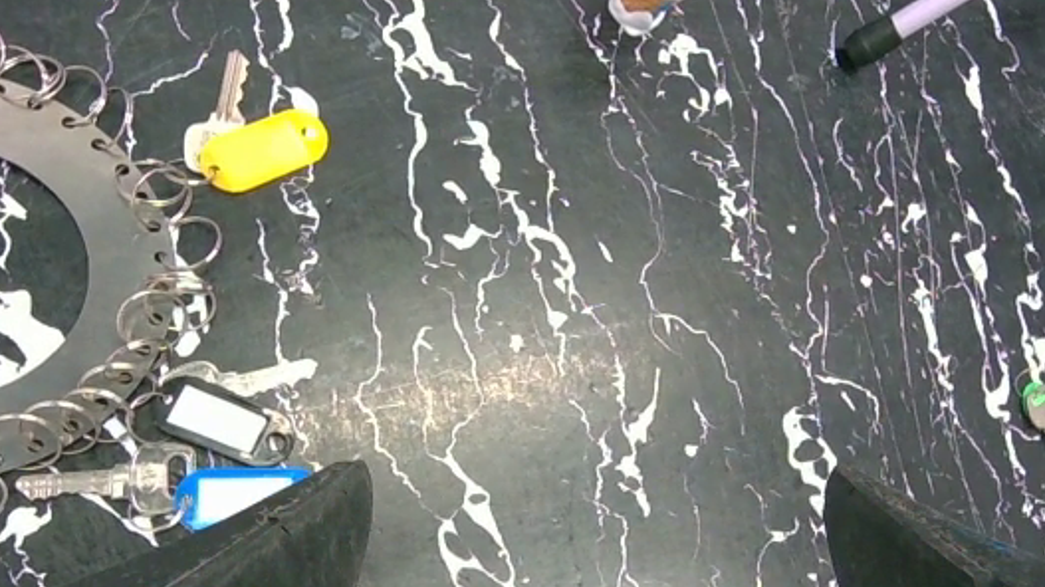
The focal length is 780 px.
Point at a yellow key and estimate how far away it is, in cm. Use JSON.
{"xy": [284, 143], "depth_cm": 29.7}
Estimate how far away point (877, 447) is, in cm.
38.2
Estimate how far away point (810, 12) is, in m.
0.41
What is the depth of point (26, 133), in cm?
26.5
